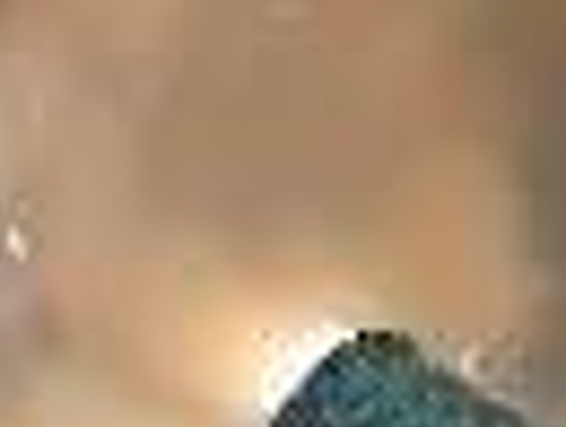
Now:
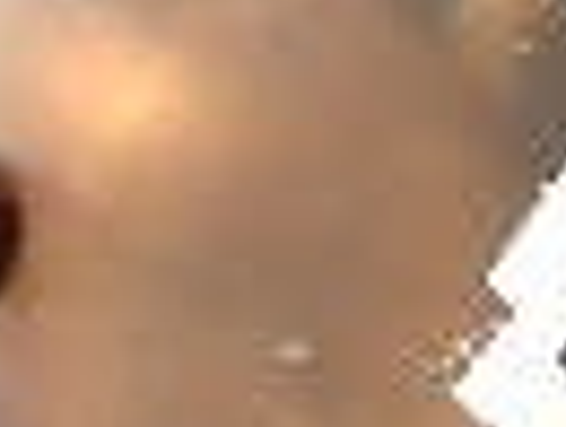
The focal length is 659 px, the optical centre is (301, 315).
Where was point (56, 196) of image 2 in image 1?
out of view
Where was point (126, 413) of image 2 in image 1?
[103, 56]
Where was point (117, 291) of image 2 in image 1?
out of view
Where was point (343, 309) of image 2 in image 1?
out of view
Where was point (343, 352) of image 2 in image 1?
out of view
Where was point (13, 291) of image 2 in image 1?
out of view
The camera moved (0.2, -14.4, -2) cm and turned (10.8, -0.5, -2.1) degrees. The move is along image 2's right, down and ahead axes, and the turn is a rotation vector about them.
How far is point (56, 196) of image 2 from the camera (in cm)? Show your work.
Same point in image 1: out of view, so can't triangulate
Depth by eye ~ 42.9 cm
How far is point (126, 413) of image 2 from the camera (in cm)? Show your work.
Same point in image 1: (103, 56)
Lens distortion: too large to triangulate
Depth by eye ~ 39.9 cm
